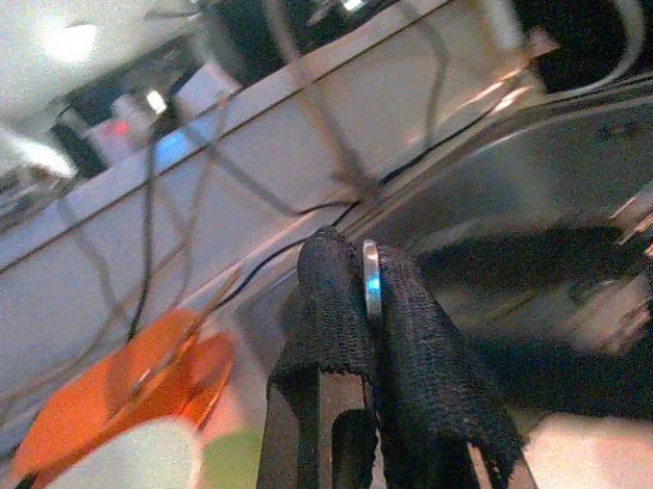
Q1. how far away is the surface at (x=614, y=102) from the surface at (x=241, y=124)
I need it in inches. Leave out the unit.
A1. 19.1

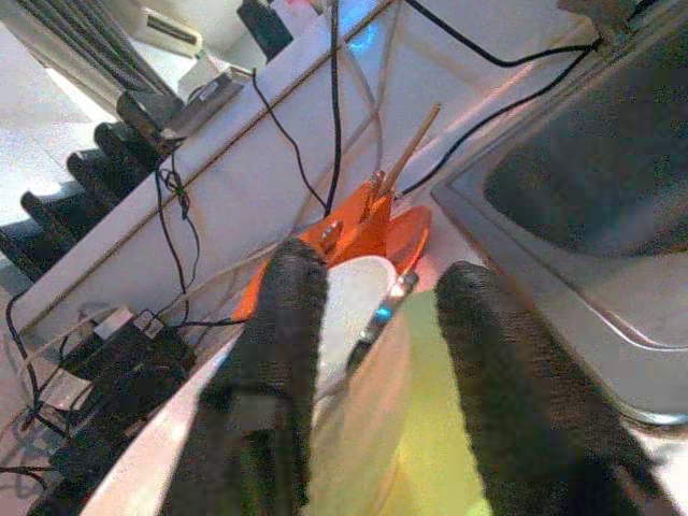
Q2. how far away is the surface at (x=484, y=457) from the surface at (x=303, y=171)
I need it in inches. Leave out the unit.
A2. 20.7

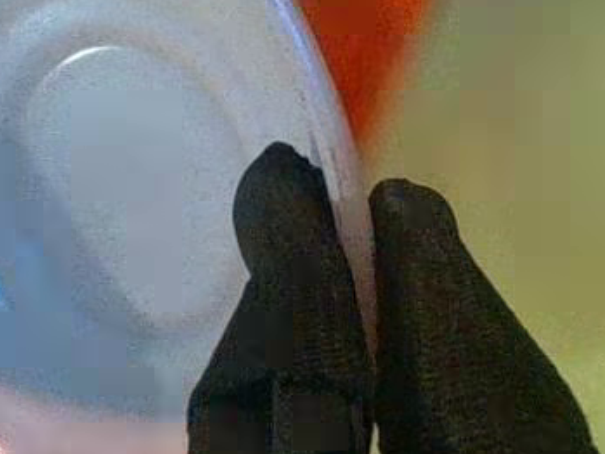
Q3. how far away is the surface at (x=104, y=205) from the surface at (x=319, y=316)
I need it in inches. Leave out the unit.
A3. 3.7

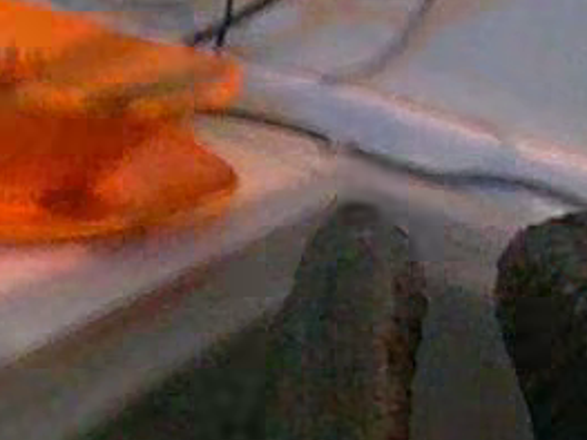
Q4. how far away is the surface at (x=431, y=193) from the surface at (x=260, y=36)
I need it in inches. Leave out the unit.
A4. 5.9

